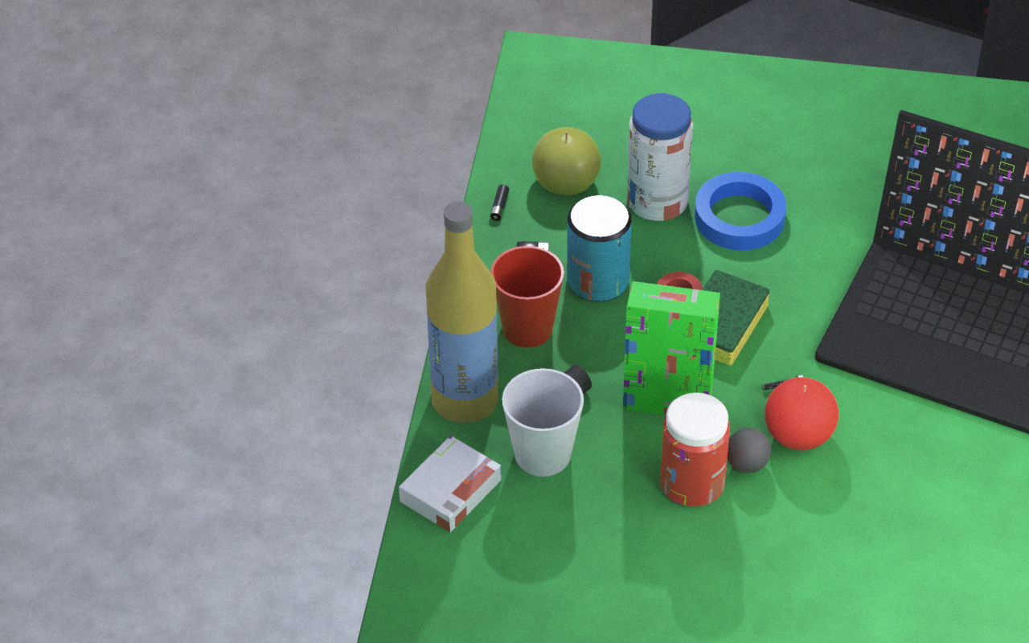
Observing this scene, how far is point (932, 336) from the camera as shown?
2.789 meters

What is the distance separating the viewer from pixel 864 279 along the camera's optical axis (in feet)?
9.350

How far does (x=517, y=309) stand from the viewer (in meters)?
2.738

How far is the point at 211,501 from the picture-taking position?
11.786ft

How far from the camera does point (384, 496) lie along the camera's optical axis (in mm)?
3597

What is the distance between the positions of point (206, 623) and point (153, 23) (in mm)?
1313

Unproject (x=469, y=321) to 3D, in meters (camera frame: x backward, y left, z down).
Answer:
(-2.598, 0.049, 0.000)

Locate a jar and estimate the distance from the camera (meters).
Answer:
[694,449], 2.564 meters

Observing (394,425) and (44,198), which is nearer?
(394,425)

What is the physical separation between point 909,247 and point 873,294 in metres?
0.086

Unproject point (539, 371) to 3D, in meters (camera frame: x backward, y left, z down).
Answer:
(-2.649, -0.028, 0.055)

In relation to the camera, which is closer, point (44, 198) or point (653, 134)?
point (653, 134)

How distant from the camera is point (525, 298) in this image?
2.719m

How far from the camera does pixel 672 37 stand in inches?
167.61

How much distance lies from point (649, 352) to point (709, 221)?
0.990 feet

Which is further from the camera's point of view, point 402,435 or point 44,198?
point 44,198

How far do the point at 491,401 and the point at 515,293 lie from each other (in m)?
0.155

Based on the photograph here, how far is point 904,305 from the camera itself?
2.820m
